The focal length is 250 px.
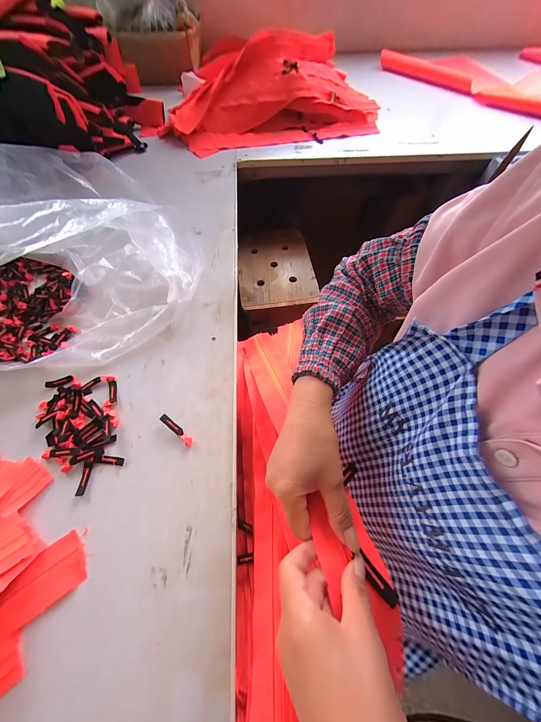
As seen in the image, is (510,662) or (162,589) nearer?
(510,662)

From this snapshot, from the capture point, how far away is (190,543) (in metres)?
0.340

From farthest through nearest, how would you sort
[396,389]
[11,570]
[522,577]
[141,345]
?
[141,345]
[11,570]
[396,389]
[522,577]

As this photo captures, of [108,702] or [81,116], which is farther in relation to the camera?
[81,116]

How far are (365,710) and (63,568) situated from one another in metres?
0.382

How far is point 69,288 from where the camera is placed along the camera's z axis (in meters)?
0.513

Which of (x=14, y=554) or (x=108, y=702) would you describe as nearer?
(x=108, y=702)

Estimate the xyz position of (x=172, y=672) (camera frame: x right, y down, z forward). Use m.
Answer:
(-0.114, 0.361, 0.290)

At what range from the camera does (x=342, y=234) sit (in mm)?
1132

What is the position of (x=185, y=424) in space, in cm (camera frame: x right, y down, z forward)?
(-14.0, 10.3, 40.9)

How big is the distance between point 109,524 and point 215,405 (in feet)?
0.707

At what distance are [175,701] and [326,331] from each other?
17.69 inches

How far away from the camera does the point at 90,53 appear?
0.694 m

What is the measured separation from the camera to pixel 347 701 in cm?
14.3

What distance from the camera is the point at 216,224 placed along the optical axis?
2.056 feet

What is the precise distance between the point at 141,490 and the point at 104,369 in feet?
0.733

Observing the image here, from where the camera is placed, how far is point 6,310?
0.501 m

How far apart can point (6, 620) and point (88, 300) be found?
506mm

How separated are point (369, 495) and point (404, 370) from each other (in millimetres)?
153

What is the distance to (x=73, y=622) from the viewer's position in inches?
12.06

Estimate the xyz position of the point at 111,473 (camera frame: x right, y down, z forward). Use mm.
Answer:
(-242, 171, 380)

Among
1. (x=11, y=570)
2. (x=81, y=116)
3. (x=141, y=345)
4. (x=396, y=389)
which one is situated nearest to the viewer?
(x=396, y=389)

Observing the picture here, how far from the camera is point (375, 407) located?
26.9 centimetres
